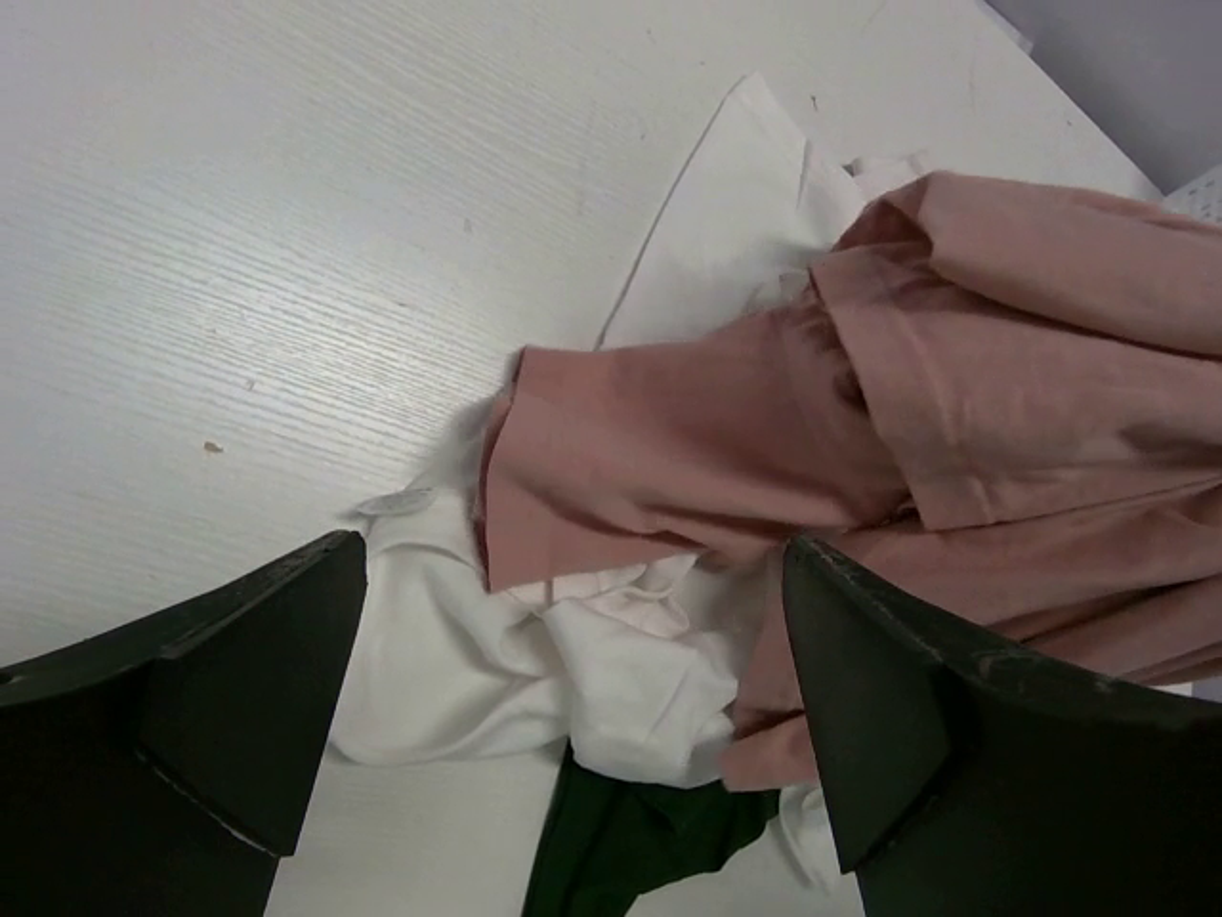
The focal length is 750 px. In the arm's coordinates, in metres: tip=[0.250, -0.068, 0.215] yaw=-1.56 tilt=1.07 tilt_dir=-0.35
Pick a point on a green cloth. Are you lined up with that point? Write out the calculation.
Green cloth: at (617, 841)
Going straight down, the gripper lands at: (337, 536)
Gap right in the image ≈ 0.138 m
Gap up in the image ≈ -0.155 m
Image right, in the arm's axes = (cos(yaw), sin(yaw)) = (cos(-1.56), sin(-1.56)) = (0.011, -1.000)
Image up, in the arm's axes = (-sin(yaw), cos(yaw)) = (1.000, 0.011)
Move = gap right * image right + gap up * image up = 0.138 * (0.011, -1.000) + (-0.155) * (1.000, 0.011) = (-0.153, -0.140) m
Target = tip + move = (0.250, -0.068) + (-0.153, -0.140) = (0.097, -0.208) m
Length of the move = sqrt((-0.153)^2 + (-0.140)^2) = 0.207 m
Lined up (within 0.02 m)? 0.207 >= 0.02, so no
